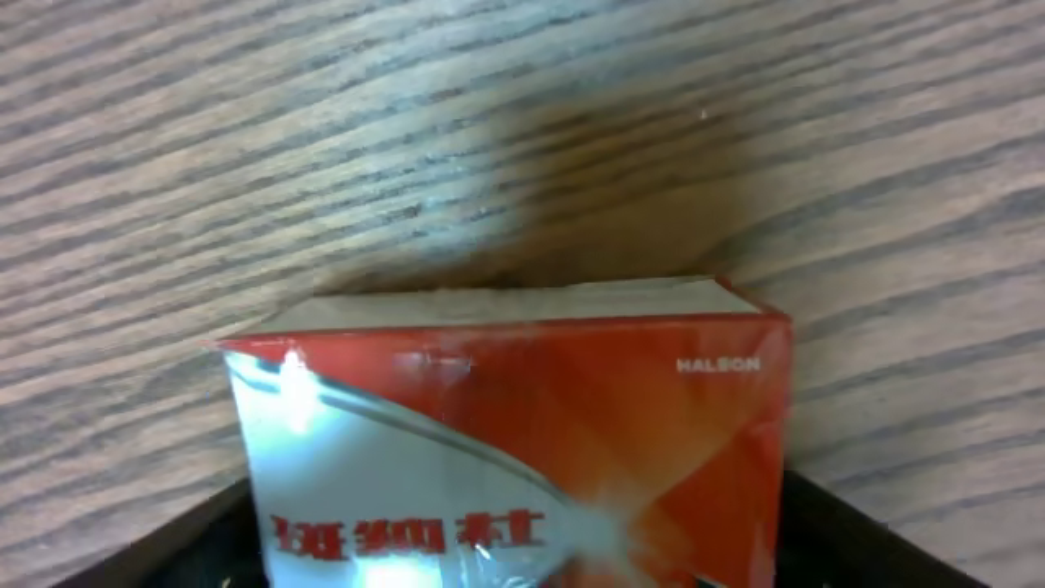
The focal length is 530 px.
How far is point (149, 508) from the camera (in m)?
0.11
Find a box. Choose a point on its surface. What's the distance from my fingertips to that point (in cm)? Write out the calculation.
Where the fingertips would meet: at (516, 486), depth ≈ 9.5 cm
Box: at (510, 438), depth ≈ 6.4 cm
Forward = object depth - fingertip depth = 6.4 - 9.5 = -3.1 cm
Right of the fingertips ≈ -0.1 cm
Down from the fingertips ≈ -1.7 cm
Total distance = √(forward² + right² + down²) = √((-3.1)² + (-0.1)² + (-1.7)²) = 3.5 cm
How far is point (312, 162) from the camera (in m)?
0.09
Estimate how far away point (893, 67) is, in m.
0.08
